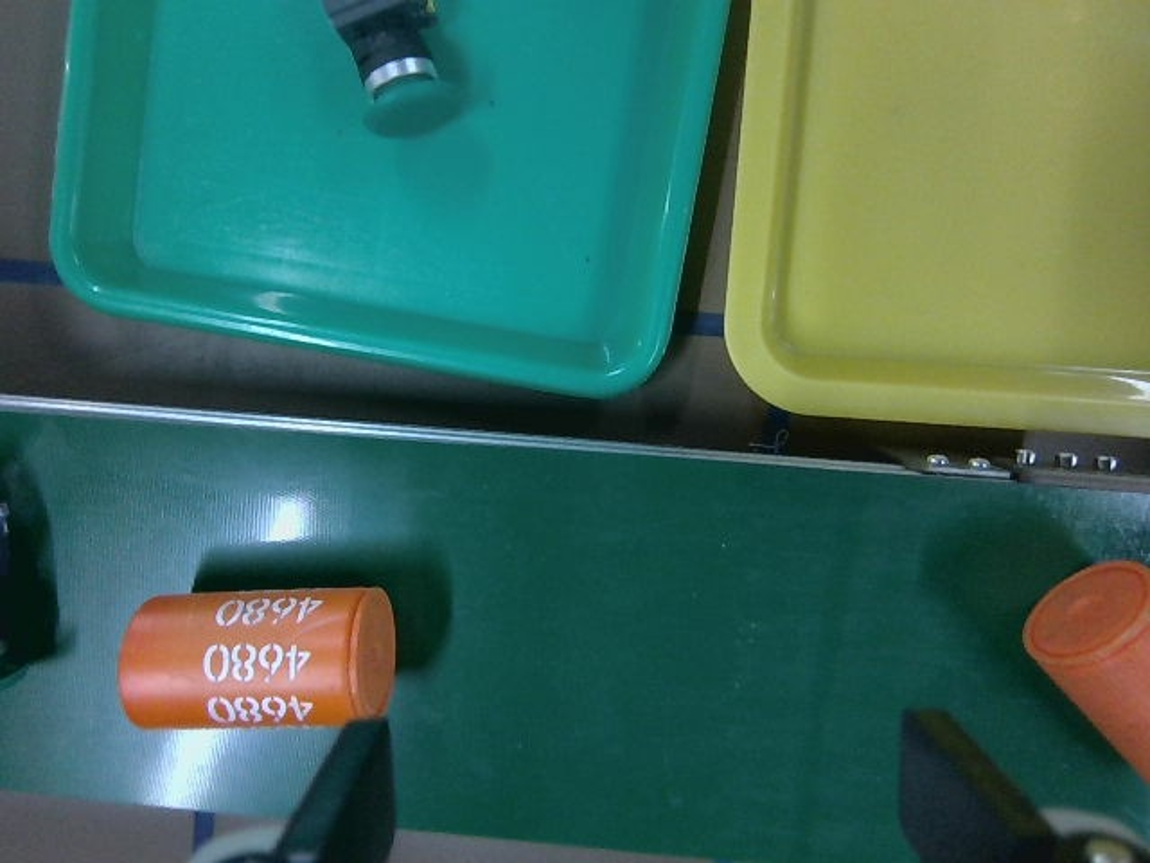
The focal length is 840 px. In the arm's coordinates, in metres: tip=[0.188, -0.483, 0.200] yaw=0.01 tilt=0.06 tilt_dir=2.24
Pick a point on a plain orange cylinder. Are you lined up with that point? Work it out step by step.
Plain orange cylinder: pixel (1098, 655)
Where the gripper would land: (628, 572)
Offset right in the image ~ 0.138 m
Offset up in the image ~ -0.016 m
Image right, in the arm's axes = (cos(yaw), sin(yaw)) = (cos(0.01), sin(0.01)) = (1.000, 0.010)
Image up, in the arm's axes = (-sin(yaw), cos(yaw)) = (-0.010, 1.000)
Move = offset right * image right + offset up * image up = 0.138 * (1.000, 0.010) + (-0.016) * (-0.010, 1.000) = (0.138, -0.015) m
Target = tip + move = (0.188, -0.483) + (0.138, -0.015) = (0.326, -0.498) m
Length of the move = sqrt(0.138**2 + (-0.015)**2) = 0.139 m
Lined up (within 0.02 m)? 0.139 >= 0.02, so no
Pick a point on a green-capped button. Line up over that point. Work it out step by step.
Green-capped button: pixel (389, 47)
Where the gripper would land: (628, 572)
Offset right in the image ~ -0.086 m
Offset up in the image ~ 0.194 m
Image right, in the arm's axes = (cos(yaw), sin(yaw)) = (cos(0.01), sin(0.01)) = (1.000, 0.010)
Image up, in the arm's axes = (-sin(yaw), cos(yaw)) = (-0.010, 1.000)
Move = offset right * image right + offset up * image up = -0.086 * (1.000, 0.010) + 0.194 * (-0.010, 1.000) = (-0.088, 0.193) m
Target = tip + move = (0.188, -0.483) + (-0.088, 0.193) = (0.100, -0.290) m
Length of the move = sqrt((-0.088)**2 + 0.193**2) = 0.212 m
Lined up before moving (within 0.02 m)? 0.212 >= 0.02, so no
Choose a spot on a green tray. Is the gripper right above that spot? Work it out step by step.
Green tray: pixel (272, 234)
Where the gripper would land: (628, 572)
Offset right in the image ~ -0.147 m
Offset up in the image ~ 0.132 m
Image right, in the arm's axes = (cos(yaw), sin(yaw)) = (cos(0.01), sin(0.01)) = (1.000, 0.010)
Image up, in the arm's axes = (-sin(yaw), cos(yaw)) = (-0.010, 1.000)
Move = offset right * image right + offset up * image up = -0.147 * (1.000, 0.010) + 0.132 * (-0.010, 1.000) = (-0.148, 0.131) m
Target = tip + move = (0.188, -0.483) + (-0.148, 0.131) = (0.040, -0.352) m
Length of the move = sqrt((-0.148)**2 + 0.131**2) = 0.198 m
Lined up (within 0.02 m)? 0.198 >= 0.02, so no
